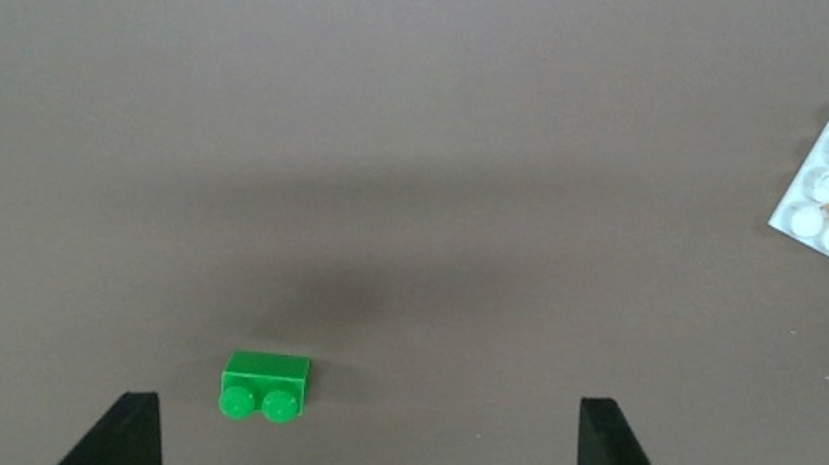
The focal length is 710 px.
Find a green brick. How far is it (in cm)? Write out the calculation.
Position in the image: (258, 381)
Edges: (221, 383), (303, 390)
Apparent span = √((303 - 221)² + (390 - 383)²) = 82 px
Actual span ≈ 6.2 cm
Distance = focal length × actual span / apparent span = 710 × 6.2 / 82 = 53.7 cm
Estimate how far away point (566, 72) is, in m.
0.548
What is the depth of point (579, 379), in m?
0.592
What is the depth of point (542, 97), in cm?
55.0
